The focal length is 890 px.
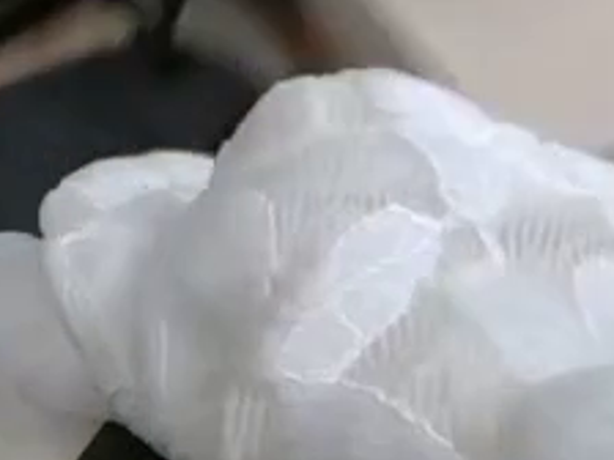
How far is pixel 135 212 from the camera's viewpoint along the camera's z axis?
111mm

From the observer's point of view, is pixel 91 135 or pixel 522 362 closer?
pixel 522 362

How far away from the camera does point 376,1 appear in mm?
466

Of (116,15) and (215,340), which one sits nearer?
(215,340)

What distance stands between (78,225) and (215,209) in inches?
0.91

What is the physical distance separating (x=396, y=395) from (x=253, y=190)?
0.093 ft

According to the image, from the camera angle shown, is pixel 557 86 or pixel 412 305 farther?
pixel 557 86

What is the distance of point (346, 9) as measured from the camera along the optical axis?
1.836 ft

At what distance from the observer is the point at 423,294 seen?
0.088 meters

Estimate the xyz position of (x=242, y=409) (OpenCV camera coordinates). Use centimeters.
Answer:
(-0.6, 1.6, 7.8)

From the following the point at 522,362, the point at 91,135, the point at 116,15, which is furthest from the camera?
the point at 116,15

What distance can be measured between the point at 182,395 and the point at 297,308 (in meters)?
0.014

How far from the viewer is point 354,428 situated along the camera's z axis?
7.3 cm

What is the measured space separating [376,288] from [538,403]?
1.8 cm

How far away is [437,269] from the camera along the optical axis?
0.296 feet

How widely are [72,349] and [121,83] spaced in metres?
0.533

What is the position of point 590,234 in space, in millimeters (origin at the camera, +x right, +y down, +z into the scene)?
(28, 0, 96)

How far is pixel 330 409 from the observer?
0.074m

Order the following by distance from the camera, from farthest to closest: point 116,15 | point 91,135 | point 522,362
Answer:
1. point 116,15
2. point 91,135
3. point 522,362

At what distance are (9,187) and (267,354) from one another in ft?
1.816

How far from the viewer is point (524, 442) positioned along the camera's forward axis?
0.074 m

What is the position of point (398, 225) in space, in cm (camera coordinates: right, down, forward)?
(0.9, 0.0, 9.2)

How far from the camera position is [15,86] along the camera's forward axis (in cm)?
65.1
